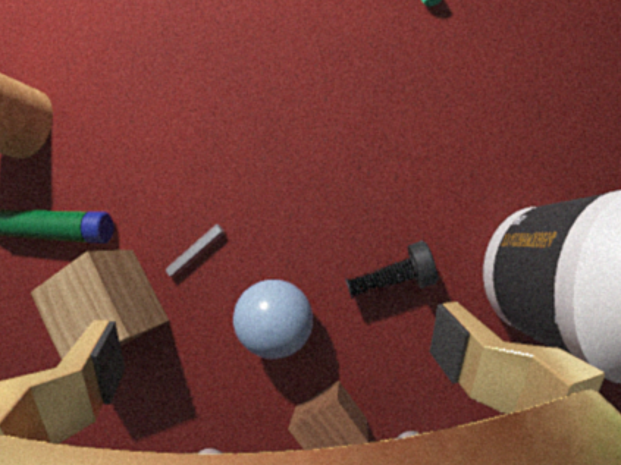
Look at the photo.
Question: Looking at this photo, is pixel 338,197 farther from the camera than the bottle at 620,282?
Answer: yes

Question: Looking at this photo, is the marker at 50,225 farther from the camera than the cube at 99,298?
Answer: yes

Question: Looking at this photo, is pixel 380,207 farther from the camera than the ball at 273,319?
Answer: yes

